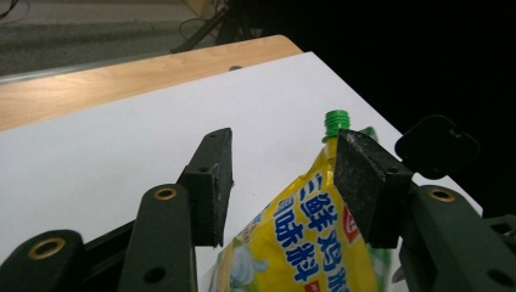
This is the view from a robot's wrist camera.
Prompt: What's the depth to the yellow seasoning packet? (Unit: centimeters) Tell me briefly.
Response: Approximately 16.9 cm.

